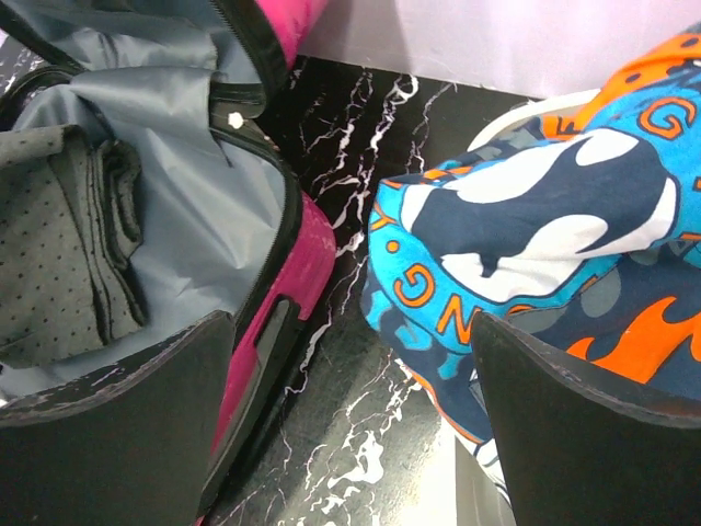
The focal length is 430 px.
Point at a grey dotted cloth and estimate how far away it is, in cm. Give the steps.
Location: (69, 225)
Opposite edges: (72, 126), (72, 355)
Apparent span = 355 - 126 = 229 px
True span ≈ 23.5 cm
Distance from the camera = focal length * true span / apparent span = 430 * 23.5 / 229 = 44.1 cm
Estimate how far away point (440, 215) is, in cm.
17.9
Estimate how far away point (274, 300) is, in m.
0.317
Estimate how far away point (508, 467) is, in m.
0.114
